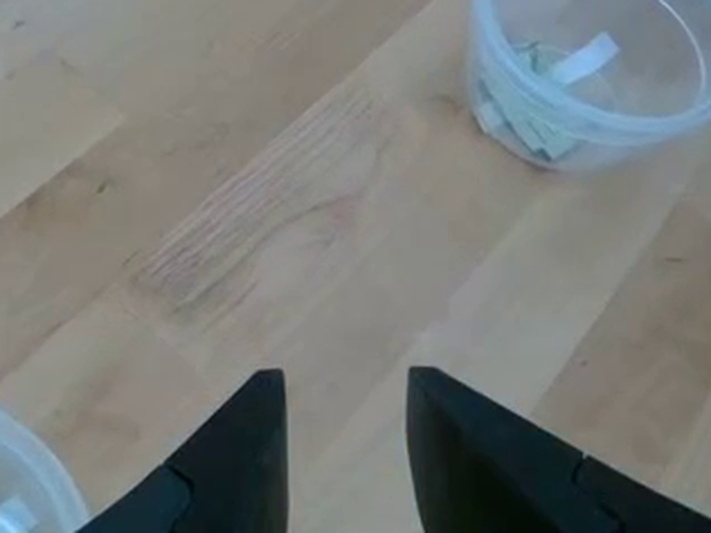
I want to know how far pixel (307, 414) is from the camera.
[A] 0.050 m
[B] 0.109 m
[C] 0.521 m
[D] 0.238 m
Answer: [D]
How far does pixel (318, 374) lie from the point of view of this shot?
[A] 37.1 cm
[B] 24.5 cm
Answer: [B]
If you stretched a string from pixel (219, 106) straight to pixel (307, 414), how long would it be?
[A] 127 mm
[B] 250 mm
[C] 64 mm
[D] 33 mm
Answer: [A]
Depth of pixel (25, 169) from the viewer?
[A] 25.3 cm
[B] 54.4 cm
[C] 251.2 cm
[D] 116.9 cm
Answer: [A]
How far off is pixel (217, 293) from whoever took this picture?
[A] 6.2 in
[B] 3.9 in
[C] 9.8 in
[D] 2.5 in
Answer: [C]
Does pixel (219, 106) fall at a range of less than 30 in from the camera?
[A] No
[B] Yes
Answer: [B]
